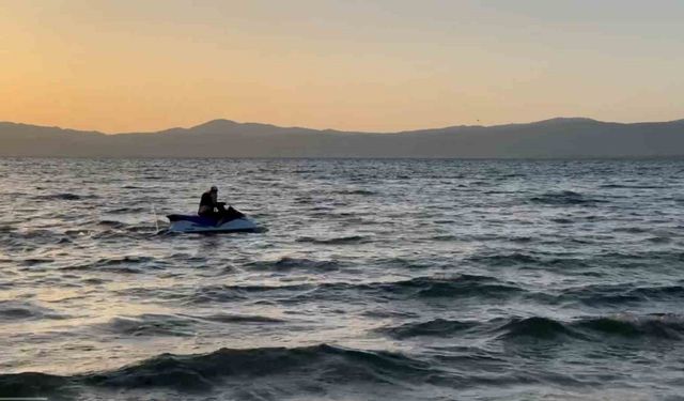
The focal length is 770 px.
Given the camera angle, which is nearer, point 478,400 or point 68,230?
point 478,400

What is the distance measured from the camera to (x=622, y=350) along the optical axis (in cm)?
1098

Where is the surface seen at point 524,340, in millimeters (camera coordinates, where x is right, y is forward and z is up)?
(2716, 11438, -2087)

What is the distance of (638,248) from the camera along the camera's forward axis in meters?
22.5

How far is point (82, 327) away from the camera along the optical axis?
11867 millimetres

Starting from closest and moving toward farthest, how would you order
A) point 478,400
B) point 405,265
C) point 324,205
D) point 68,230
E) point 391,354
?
point 478,400, point 391,354, point 405,265, point 68,230, point 324,205

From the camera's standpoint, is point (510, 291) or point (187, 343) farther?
point (510, 291)

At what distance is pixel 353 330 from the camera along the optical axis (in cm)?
1198

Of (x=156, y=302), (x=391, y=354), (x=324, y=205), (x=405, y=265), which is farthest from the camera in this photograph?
(x=324, y=205)

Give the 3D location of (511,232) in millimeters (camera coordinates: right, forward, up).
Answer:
(6185, 28016, -1171)

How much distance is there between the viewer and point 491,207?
41531 mm

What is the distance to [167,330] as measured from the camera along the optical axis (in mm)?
11828

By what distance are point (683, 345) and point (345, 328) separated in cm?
499

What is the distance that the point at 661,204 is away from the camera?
42.2 m

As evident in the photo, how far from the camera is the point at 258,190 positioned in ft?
208

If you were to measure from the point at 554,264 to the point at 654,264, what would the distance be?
8.11 ft

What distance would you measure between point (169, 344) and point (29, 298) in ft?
15.6

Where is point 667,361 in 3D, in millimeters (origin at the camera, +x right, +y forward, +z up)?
(4361, 10281, -2162)

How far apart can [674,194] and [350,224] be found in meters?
32.2

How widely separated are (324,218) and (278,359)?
24.2m

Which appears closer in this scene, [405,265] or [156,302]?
[156,302]

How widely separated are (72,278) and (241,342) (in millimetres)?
7366

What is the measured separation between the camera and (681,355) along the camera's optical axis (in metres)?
10.6
